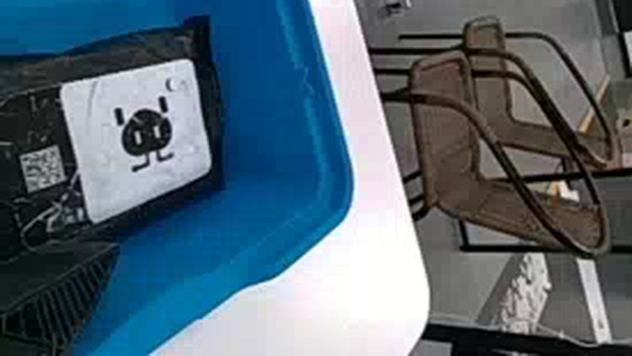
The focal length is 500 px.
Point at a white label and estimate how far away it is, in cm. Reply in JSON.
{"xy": [134, 115], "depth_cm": 20.4}
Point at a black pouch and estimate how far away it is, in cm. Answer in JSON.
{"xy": [54, 145], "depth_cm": 17.6}
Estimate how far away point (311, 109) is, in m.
0.247
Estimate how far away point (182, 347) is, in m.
0.256
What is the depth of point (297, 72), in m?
0.243
